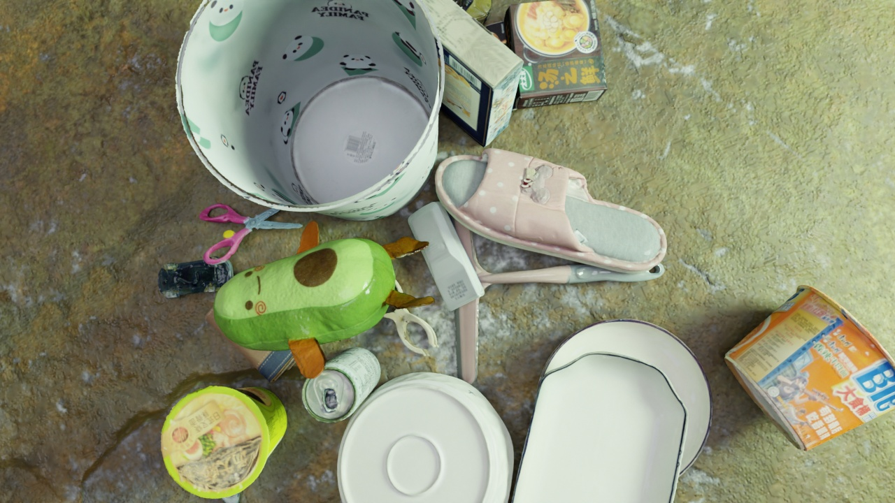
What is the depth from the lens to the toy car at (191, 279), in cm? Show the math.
Opposite edges: (157, 282), (233, 273)
Physical span across the line of sight ≈ 9.2 cm
Apparent span = √((233 - 157)² + (282 - 273)²) = 77 px
Focal length ≈ 640 px
Depth = focal length × physical span / apparent span = 640 × 9.2 / 77 = 76.5 cm
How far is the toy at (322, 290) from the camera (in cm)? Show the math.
Opposite edges: (238, 346), (410, 237)
Physical span across the line of sight ≈ 21.6 cm
Apparent span = √((410 - 238)² + (346 - 237)²) = 204 px
Depth = focal length × physical span / apparent span = 640 × 21.6 / 204 = 67.8 cm
